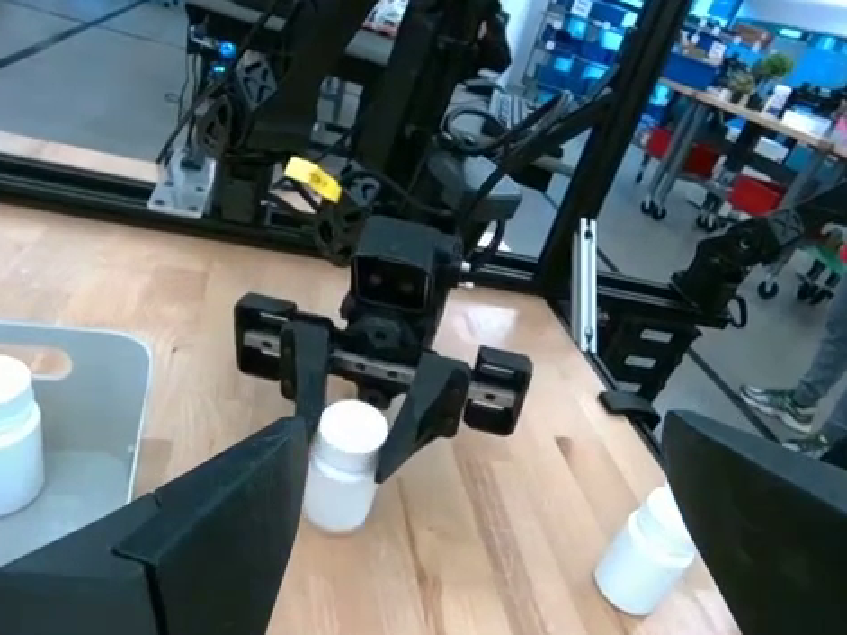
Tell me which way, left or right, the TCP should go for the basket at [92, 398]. left
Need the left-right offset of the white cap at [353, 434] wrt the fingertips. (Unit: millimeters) 49 millimeters to the left
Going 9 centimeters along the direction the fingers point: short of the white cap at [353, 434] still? yes
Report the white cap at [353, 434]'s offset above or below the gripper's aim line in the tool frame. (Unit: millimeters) 97 millimeters down
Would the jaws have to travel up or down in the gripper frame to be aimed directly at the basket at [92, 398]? down
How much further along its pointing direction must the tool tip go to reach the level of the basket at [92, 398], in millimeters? 178 millimeters
